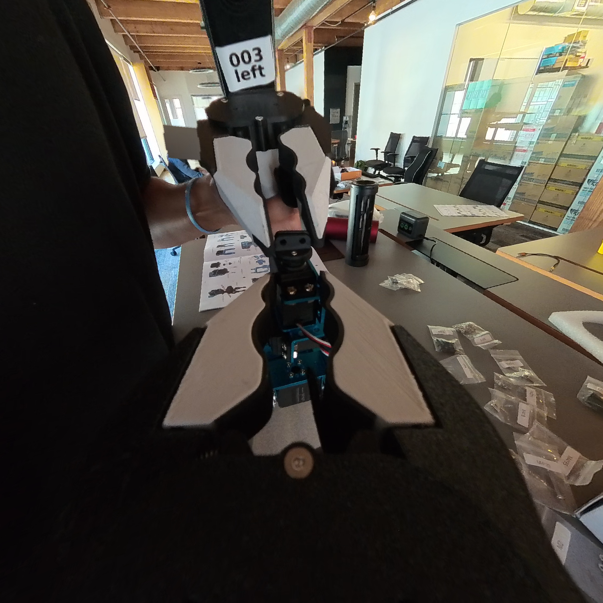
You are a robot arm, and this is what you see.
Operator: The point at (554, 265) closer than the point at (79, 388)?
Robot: No
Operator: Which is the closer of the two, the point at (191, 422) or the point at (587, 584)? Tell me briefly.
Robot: The closer one is the point at (191, 422).
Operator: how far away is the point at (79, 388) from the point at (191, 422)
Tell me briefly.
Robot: Straight line: 189 millimetres.
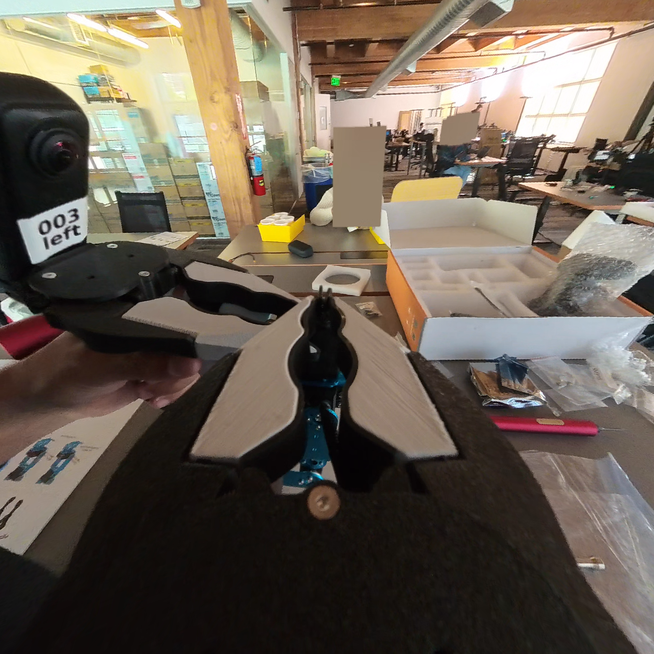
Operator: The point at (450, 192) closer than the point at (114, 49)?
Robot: Yes
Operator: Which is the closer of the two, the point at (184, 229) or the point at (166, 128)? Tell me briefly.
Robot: The closer one is the point at (166, 128).
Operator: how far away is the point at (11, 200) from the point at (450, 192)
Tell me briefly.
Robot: Straight line: 1481 millimetres.
